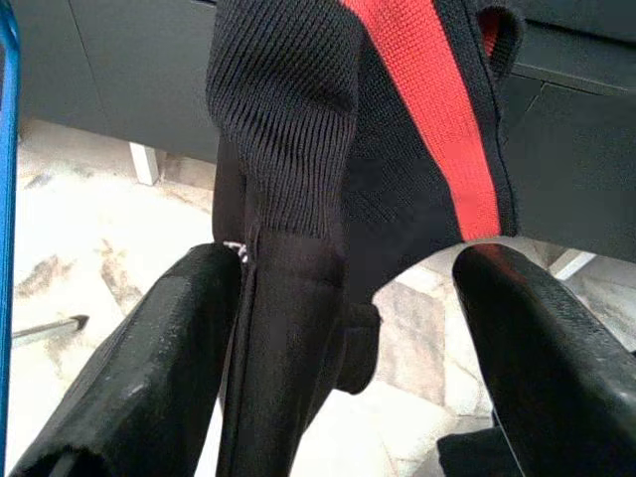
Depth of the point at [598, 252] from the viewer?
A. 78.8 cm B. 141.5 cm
A. 78.8 cm
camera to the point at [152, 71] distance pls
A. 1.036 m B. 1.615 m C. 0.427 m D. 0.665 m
D. 0.665 m
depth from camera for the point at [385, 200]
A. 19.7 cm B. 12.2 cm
B. 12.2 cm
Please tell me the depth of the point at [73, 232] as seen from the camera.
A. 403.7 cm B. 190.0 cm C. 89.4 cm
C. 89.4 cm
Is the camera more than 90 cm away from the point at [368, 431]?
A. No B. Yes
A. No
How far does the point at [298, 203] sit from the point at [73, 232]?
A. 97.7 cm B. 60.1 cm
A. 97.7 cm
